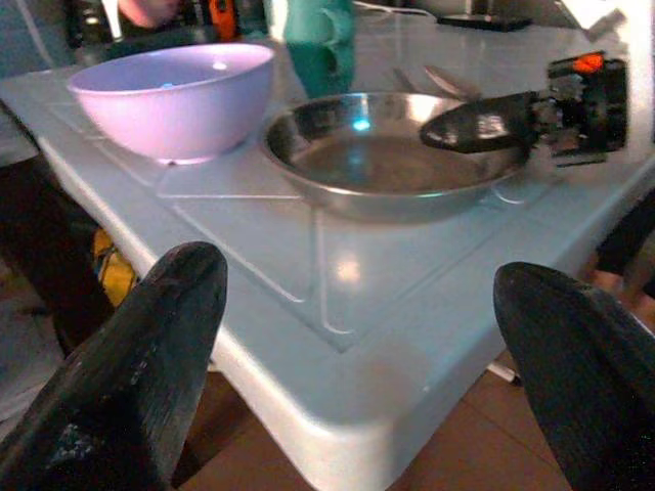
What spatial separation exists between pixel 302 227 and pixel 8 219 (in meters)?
0.35

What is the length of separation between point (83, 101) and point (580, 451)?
307mm

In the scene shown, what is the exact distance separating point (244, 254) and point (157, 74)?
0.22 meters

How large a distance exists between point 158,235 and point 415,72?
361mm

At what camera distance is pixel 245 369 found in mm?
163

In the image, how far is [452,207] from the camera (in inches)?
8.49

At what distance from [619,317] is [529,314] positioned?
0.02 metres

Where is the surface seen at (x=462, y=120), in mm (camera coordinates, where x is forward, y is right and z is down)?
(250, 79, -76)

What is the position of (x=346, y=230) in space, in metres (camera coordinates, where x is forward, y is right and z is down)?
(0.226, 0.008, -0.009)

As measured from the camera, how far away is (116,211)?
0.26 metres

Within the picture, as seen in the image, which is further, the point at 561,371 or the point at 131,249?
the point at 131,249

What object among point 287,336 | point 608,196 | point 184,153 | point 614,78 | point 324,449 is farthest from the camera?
point 184,153

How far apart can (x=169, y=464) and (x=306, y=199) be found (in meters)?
0.18

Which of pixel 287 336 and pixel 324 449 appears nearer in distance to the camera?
pixel 324 449

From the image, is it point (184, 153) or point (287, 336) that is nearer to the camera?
point (287, 336)

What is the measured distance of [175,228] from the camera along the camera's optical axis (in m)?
0.24

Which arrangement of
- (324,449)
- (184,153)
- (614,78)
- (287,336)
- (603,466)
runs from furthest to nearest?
1. (184,153)
2. (614,78)
3. (287,336)
4. (324,449)
5. (603,466)

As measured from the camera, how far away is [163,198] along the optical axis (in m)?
0.27

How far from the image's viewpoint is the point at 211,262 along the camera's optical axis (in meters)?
0.09

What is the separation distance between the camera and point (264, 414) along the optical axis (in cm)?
16.2

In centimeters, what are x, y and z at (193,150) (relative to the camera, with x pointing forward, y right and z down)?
(28.7, -9.4, -6.6)

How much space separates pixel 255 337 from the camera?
0.17m

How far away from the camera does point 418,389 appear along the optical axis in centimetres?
14.4
